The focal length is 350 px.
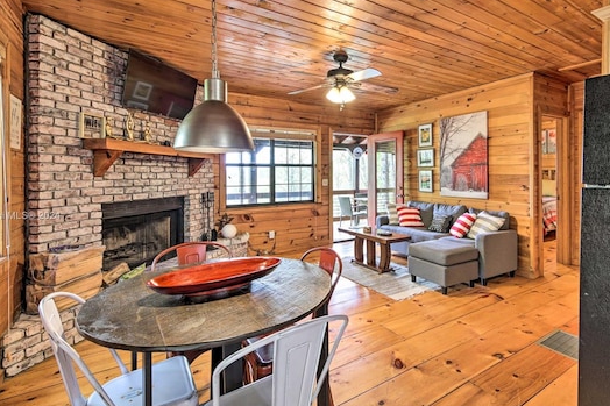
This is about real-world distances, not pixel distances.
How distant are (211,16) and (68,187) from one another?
177cm

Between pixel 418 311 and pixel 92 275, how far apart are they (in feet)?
9.78

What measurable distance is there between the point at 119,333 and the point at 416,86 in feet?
16.2

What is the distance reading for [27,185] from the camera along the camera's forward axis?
2.56 metres

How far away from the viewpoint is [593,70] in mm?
4523

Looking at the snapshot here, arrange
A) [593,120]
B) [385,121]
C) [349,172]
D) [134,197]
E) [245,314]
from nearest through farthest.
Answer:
[245,314] → [593,120] → [134,197] → [385,121] → [349,172]

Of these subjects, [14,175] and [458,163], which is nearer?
[14,175]

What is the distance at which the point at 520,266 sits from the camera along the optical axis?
15.6 feet

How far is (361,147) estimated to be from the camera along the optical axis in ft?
34.7

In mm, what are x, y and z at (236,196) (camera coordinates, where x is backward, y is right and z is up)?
(-5523, -1083, 104)

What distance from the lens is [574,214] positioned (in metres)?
5.17

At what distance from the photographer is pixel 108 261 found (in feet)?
11.4

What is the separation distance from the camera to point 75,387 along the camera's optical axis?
1.24 metres

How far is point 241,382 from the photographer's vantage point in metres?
1.68

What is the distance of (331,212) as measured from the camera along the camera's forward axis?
642 centimetres

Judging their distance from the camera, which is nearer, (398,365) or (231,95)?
(398,365)

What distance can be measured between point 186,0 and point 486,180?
4.37 meters

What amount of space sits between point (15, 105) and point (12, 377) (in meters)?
1.83

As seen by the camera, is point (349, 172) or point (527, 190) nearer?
point (527, 190)

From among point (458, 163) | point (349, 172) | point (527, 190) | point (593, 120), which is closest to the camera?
point (593, 120)

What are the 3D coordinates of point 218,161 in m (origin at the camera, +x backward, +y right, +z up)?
(-5.20, -1.29, 0.61)

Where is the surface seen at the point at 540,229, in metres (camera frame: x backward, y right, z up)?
(-4.67, 2.97, -0.35)

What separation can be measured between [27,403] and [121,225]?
1908 mm
